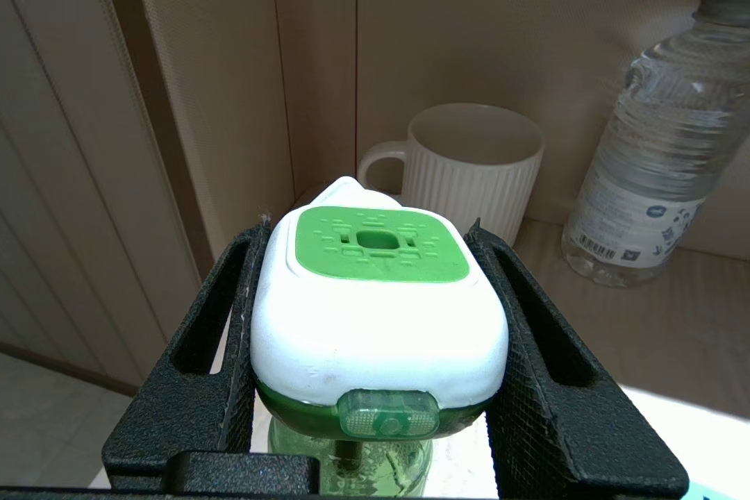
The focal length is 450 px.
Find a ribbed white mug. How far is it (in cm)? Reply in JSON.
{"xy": [471, 150], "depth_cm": 30.4}
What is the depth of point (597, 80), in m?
0.276
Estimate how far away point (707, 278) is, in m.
0.315
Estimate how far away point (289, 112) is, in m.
0.330
